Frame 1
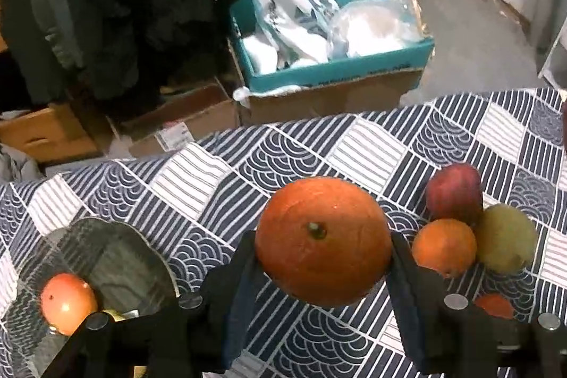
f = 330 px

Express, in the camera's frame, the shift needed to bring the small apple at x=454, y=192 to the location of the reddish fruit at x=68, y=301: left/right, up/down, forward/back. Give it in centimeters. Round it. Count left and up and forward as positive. (38, -11, -8)
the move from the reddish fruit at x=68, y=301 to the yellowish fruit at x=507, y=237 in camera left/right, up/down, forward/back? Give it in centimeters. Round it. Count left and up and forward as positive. (-43, 6, 5)
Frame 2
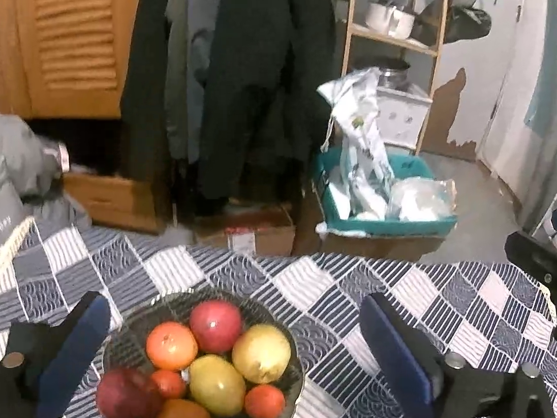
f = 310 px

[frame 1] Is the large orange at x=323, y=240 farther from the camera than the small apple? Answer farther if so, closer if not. closer
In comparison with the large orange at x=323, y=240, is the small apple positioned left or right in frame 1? right
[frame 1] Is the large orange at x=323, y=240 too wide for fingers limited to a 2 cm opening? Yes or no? Yes.
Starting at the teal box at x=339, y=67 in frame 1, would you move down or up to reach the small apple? down
